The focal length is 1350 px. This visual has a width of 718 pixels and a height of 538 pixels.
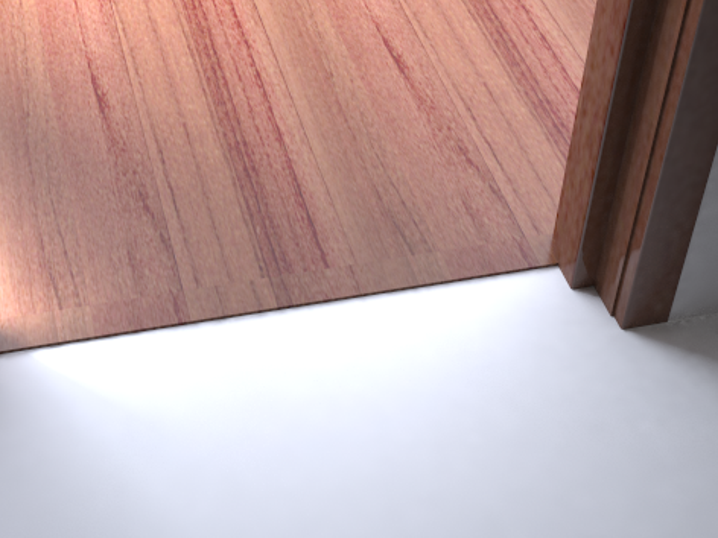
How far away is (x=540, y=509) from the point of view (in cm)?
140

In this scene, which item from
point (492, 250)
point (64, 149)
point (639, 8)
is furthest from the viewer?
point (64, 149)

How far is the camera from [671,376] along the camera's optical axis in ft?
5.05

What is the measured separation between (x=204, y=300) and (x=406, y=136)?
413mm

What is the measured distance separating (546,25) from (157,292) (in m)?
0.80

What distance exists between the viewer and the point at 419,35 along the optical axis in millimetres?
2022

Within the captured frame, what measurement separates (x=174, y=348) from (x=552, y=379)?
0.43m

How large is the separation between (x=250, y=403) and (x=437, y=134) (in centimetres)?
54

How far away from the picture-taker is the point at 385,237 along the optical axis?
169 centimetres

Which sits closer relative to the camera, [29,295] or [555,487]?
[555,487]

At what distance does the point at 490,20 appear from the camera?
2.06 m

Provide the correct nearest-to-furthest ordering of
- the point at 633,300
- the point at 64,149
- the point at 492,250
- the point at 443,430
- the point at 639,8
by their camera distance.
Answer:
the point at 639,8 → the point at 443,430 → the point at 633,300 → the point at 492,250 → the point at 64,149

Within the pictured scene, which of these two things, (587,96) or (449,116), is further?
(449,116)

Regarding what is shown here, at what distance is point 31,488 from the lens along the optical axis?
1.39 m

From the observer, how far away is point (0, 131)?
1.82 m

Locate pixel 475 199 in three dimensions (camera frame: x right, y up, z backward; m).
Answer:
(0.15, 0.09, -1.75)

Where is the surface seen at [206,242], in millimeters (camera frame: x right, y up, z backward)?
(-190, 33, -1669)

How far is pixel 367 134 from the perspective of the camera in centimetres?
184

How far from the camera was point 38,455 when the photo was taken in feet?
4.65

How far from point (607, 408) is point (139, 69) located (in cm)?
85

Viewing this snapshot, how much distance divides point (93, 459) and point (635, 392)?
1.97 ft

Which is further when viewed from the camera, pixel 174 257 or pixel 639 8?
pixel 174 257

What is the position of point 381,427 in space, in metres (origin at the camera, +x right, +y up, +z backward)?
(0.02, -0.17, -1.47)
